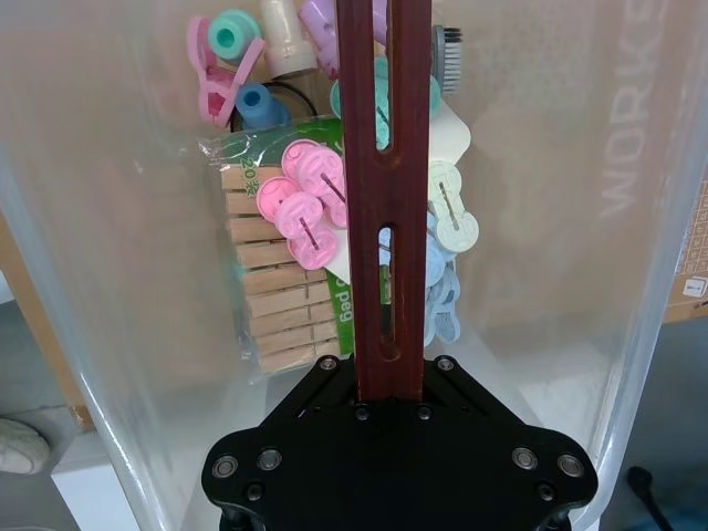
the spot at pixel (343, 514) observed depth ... 10 centimetres.
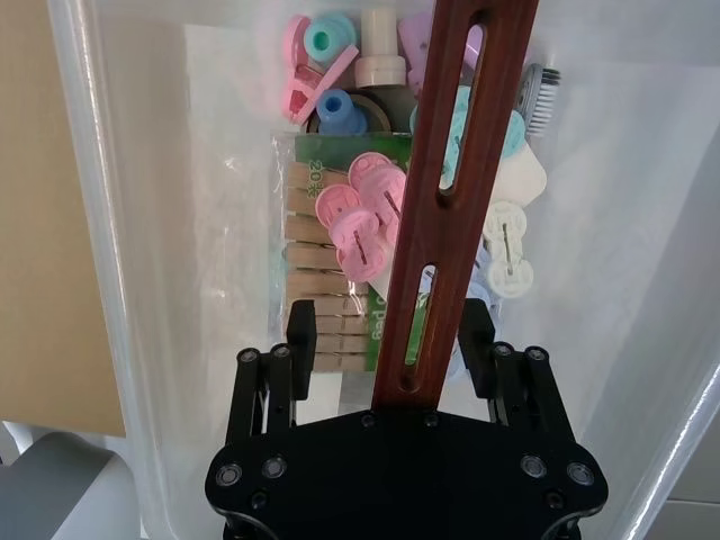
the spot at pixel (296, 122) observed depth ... 25 centimetres.
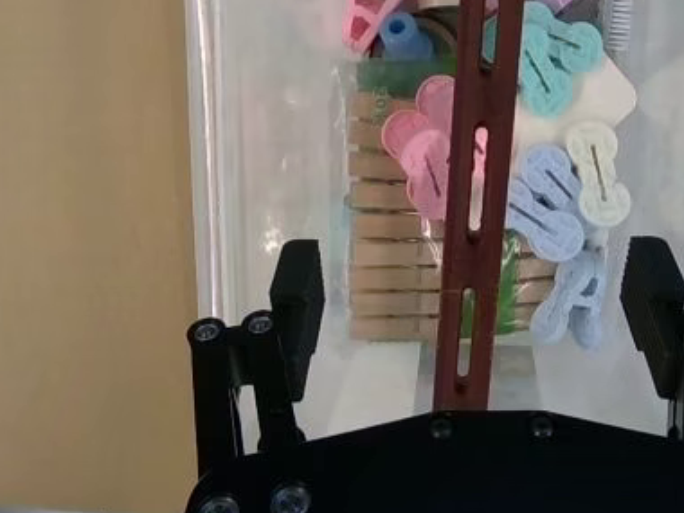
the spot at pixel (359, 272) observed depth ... 38 centimetres.
